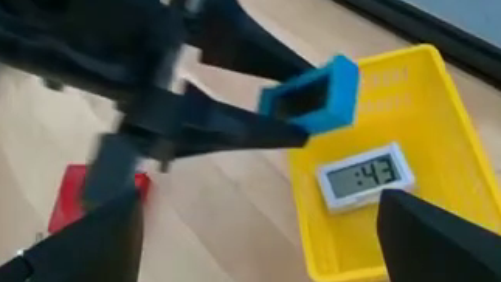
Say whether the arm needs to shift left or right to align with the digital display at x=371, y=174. Right.
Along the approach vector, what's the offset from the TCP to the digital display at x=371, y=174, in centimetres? 21.7 cm.
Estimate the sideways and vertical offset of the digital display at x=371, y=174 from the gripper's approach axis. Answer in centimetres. 9.3 cm to the right; 9.6 cm down.
